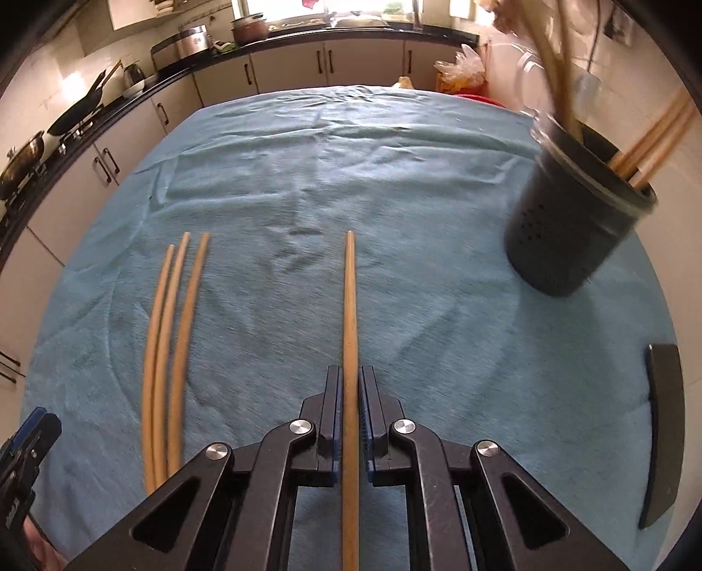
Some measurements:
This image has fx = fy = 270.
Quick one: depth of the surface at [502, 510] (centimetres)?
Depth: 4.0 centimetres.
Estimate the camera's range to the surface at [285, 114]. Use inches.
Depth: 11.5 inches.
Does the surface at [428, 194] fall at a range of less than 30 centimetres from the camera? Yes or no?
Yes.
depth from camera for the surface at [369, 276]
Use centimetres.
It's roughly 15.7 centimetres from the lens.
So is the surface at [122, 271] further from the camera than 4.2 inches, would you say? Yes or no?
Yes.
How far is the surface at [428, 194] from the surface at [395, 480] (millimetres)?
Looks like 193 millimetres.
